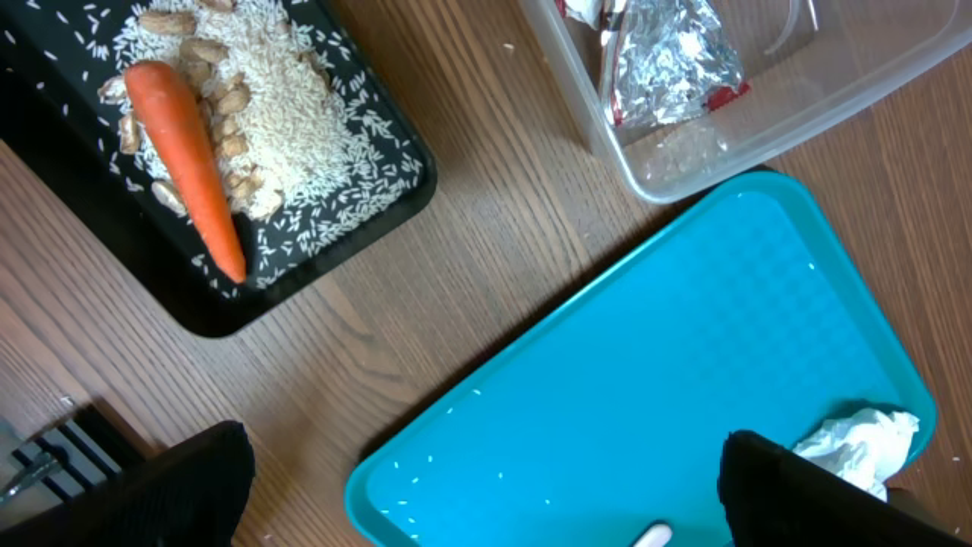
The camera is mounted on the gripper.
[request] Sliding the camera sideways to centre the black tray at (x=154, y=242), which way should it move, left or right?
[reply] left
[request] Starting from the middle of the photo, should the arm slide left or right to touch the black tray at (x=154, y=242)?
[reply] left
